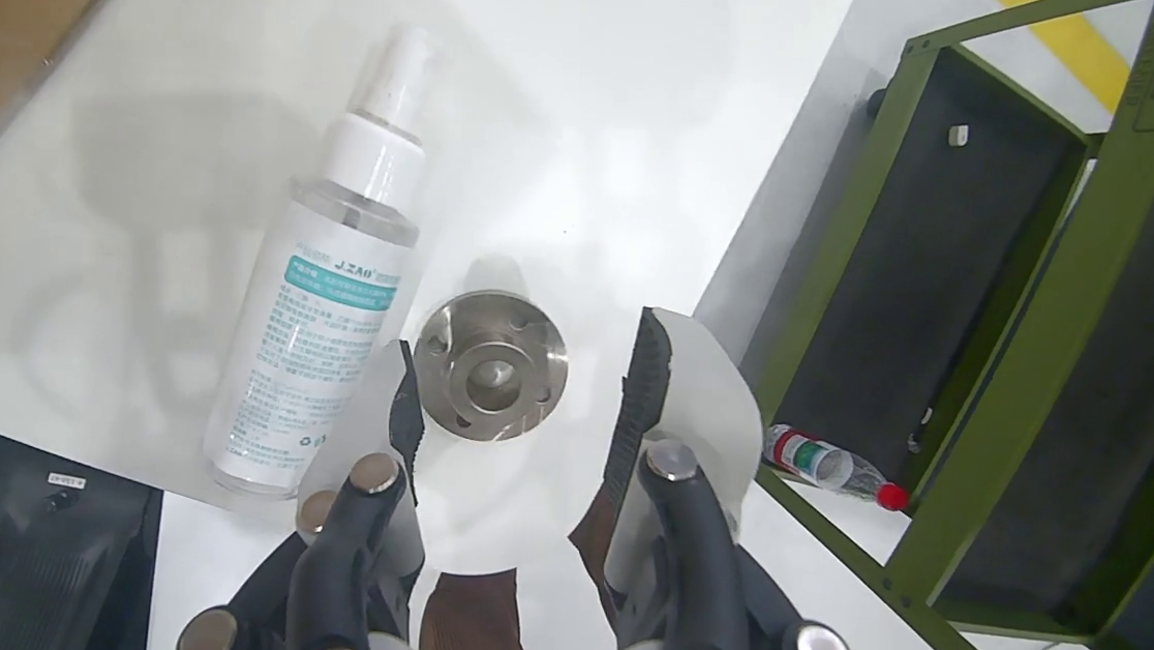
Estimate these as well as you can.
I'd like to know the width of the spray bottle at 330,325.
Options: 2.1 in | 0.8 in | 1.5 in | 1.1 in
1.5 in

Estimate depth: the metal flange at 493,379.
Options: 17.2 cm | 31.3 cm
17.2 cm

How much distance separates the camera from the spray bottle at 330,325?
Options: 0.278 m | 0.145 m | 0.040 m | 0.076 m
0.145 m

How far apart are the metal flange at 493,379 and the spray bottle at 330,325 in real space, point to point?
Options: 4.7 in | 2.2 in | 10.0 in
2.2 in

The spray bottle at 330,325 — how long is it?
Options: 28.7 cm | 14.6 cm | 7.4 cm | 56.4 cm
14.6 cm

